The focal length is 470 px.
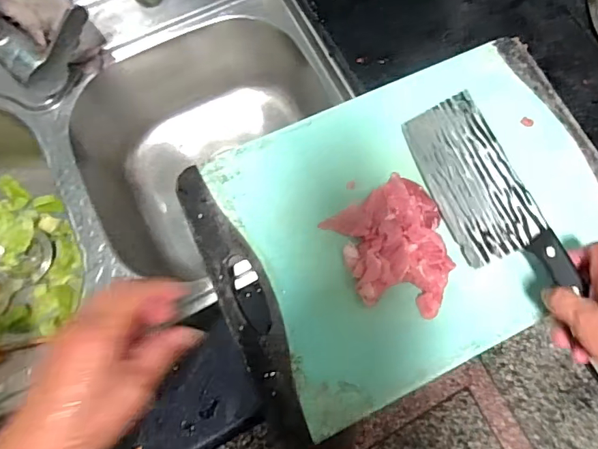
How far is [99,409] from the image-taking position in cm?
32.1

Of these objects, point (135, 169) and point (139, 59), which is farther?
point (135, 169)

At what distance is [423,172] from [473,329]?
166mm

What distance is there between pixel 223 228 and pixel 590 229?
0.383 meters

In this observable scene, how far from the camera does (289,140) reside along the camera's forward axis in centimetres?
50.9

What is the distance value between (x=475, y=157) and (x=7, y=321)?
644 millimetres

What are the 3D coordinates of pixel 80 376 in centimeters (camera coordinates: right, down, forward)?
(-13.5, 9.3, 31.8)

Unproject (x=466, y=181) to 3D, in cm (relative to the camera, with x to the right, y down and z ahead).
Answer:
(17.3, -4.6, 46.7)

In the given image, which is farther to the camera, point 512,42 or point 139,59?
point 139,59

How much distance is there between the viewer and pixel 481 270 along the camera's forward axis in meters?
0.460

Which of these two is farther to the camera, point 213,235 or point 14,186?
point 14,186

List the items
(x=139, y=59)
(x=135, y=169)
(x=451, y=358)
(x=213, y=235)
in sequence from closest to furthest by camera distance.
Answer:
1. (x=451, y=358)
2. (x=213, y=235)
3. (x=139, y=59)
4. (x=135, y=169)

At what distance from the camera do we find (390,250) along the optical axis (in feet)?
1.526

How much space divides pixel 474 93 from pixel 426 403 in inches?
35.78

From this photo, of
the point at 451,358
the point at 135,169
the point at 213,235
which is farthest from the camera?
the point at 135,169

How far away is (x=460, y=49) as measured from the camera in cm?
53.7

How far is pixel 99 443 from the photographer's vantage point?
0.323 metres

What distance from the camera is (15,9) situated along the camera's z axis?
54.7 centimetres

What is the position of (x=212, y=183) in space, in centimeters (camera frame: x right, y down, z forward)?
(-8.8, -4.5, 50.3)

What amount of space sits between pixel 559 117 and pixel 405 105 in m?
0.176

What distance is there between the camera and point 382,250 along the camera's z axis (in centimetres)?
46.6

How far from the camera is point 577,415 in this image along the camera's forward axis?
3.706 feet

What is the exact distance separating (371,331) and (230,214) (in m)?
0.185
